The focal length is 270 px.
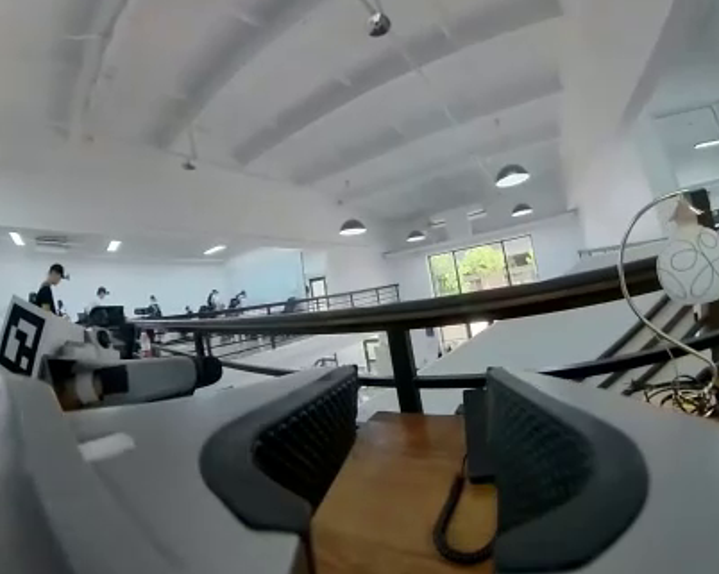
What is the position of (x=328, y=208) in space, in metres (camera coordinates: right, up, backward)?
(-0.836, 1.973, -6.778)

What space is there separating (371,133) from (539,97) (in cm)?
316.5

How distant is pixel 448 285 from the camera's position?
6231mm

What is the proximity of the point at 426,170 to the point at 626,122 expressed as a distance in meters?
4.274

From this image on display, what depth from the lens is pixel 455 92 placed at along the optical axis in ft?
11.339

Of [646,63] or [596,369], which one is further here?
[646,63]

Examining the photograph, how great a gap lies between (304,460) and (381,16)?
264.8cm

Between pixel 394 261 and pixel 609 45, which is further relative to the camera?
pixel 394 261

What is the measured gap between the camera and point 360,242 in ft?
22.762

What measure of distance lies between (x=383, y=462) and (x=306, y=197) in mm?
6682

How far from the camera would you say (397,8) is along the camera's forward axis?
208.9 cm

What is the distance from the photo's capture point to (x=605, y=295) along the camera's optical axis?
48.2 cm

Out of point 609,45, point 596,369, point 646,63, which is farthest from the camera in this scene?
point 609,45

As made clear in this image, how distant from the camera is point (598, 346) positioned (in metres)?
1.537

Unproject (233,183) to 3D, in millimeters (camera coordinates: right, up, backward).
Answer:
(-2857, 2176, -5642)

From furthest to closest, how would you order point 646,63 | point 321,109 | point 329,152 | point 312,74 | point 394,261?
point 394,261, point 329,152, point 321,109, point 312,74, point 646,63

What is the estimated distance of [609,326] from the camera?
5.036 ft

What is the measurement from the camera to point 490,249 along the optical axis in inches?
229.43

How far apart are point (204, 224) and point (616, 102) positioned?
23.136 ft

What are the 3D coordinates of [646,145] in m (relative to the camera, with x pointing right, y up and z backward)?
(3.211, 1.518, -1.722)

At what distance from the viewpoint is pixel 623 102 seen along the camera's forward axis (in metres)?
1.467

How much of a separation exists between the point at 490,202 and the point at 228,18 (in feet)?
20.229

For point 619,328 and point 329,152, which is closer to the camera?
point 619,328
